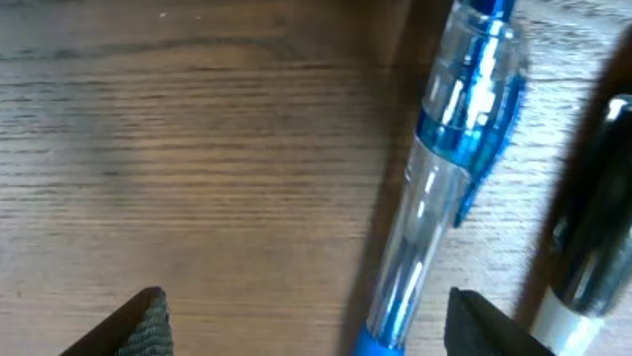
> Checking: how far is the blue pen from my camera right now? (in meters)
0.078
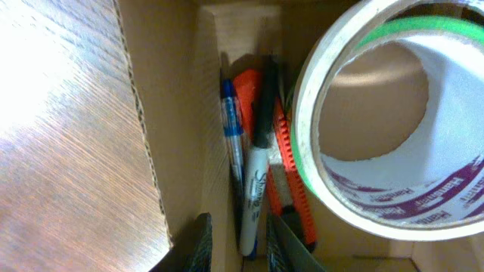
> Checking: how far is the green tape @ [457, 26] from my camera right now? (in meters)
0.088
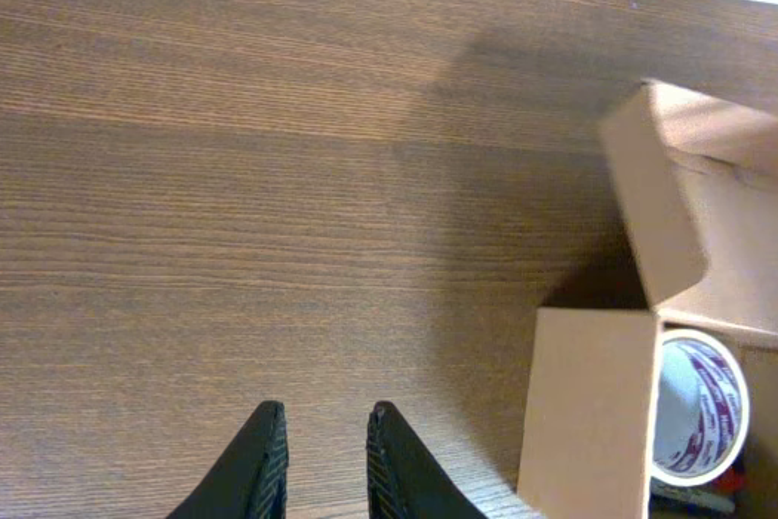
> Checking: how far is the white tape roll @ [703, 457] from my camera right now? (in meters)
0.299
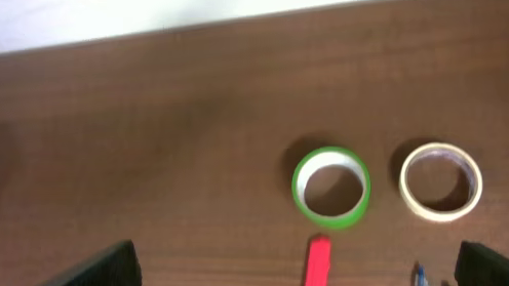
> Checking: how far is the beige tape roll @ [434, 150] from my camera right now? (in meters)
0.411
